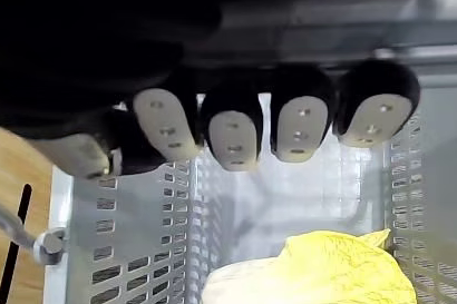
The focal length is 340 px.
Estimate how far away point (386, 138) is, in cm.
8.9
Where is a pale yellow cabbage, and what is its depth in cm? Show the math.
Position in the image: (318, 294)
Opposite edges: (202, 296), (416, 296)
Apparent size = 416 − 202 = 214 px
Actual size ≈ 18.5 cm
Distance = focal length × actual size / apparent size = 340 × 18.5 / 214 = 29.4 cm
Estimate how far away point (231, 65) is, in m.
0.08
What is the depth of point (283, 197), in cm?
36.7
